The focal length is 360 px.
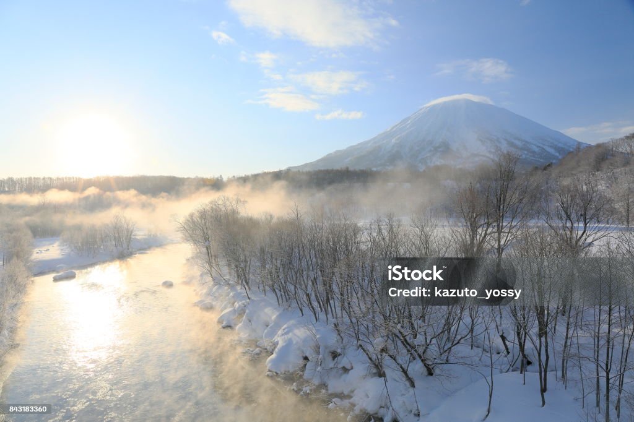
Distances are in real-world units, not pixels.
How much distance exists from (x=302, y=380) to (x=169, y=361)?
6922mm

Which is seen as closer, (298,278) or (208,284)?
(298,278)

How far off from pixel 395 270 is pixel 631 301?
7.65 metres

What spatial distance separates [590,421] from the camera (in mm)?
10805

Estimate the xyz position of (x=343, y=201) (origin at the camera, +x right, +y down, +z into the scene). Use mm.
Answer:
(4986, -1818, 68500)

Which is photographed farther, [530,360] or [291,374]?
[291,374]

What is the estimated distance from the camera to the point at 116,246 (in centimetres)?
5825

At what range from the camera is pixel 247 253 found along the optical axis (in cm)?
2609

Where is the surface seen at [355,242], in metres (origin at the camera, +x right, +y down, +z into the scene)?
(2.02, 1.70, 19.22)

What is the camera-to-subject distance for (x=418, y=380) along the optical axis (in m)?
14.2

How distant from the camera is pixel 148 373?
17.0m

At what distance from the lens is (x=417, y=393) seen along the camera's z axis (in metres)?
13.7

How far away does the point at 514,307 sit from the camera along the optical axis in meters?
12.8

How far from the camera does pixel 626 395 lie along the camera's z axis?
445 inches

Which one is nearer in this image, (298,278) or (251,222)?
(298,278)

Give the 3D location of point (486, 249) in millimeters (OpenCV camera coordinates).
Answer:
(8124, 1827, 17344)

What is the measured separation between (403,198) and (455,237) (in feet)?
189

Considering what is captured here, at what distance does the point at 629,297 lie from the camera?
11.0m

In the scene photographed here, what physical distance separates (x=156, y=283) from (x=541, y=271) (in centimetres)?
3326

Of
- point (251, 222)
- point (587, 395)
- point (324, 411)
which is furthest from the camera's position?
point (251, 222)

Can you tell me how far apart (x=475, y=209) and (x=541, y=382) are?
1019 cm

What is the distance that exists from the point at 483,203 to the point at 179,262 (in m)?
39.1

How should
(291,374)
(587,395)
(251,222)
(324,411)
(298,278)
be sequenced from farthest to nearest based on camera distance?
(251,222) > (298,278) > (291,374) > (324,411) > (587,395)
